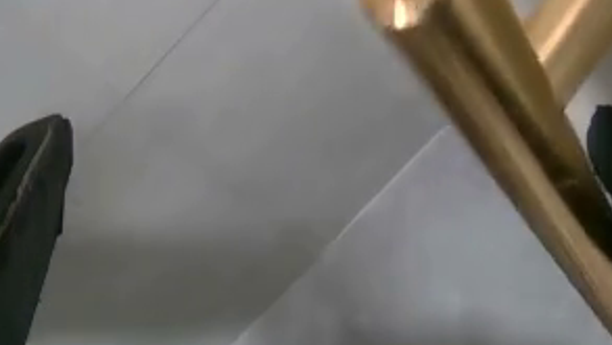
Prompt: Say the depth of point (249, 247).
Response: 0.828 metres.

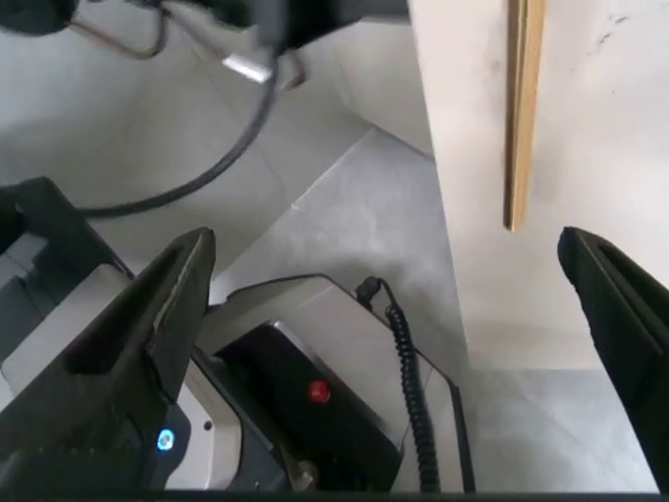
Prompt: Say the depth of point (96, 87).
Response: 0.647 metres.

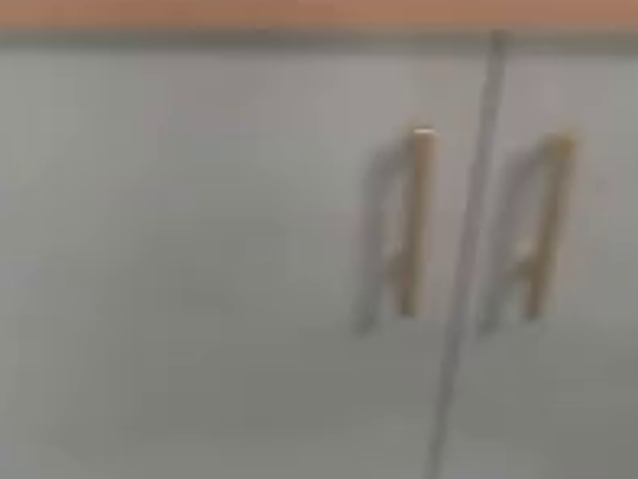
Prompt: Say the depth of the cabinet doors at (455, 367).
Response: 0.626 metres.

